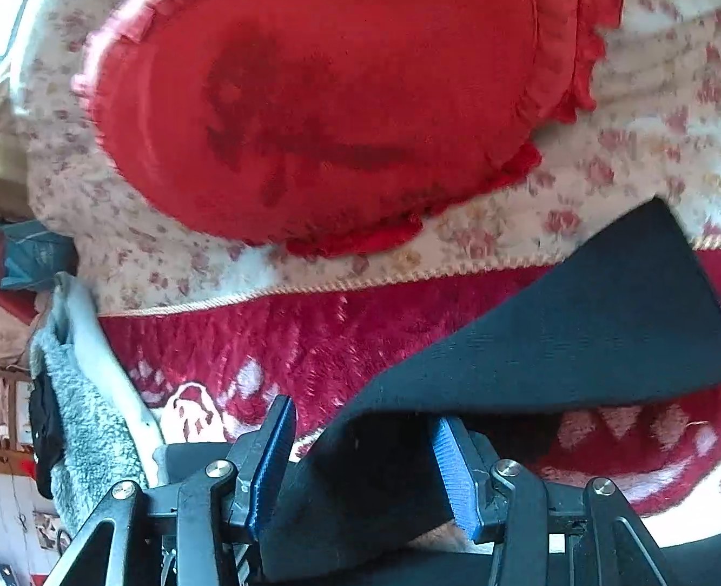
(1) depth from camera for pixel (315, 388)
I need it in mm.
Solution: 229 millimetres
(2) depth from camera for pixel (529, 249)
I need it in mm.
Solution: 198 millimetres
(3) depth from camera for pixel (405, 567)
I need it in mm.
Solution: 136 millimetres
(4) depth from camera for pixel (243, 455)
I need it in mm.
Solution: 82 millimetres
